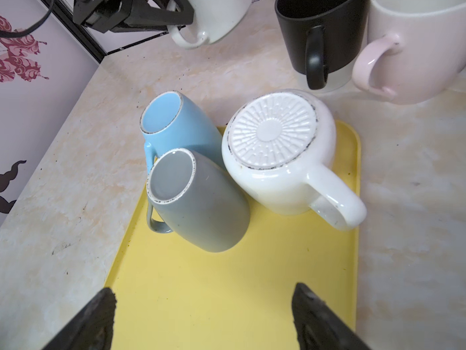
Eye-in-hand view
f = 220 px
Q: Relative to the gripper's fingertips, which is closer, the black mug @ (321, 43) or the white mug @ (279, 138)?
A: the white mug
Q: To widen the gripper's gap from the blue mug @ (174, 123), is a move to the left or to the right needed?
A: right
Q: Horizontally in the image, is the white mug @ (279, 138) on the left or the right of the yellow tray @ (203, 321)?
A: right
Q: Quick one: in the image, is the white mug @ (279, 138) down or up from the yellow tray @ (203, 321)?
A: up
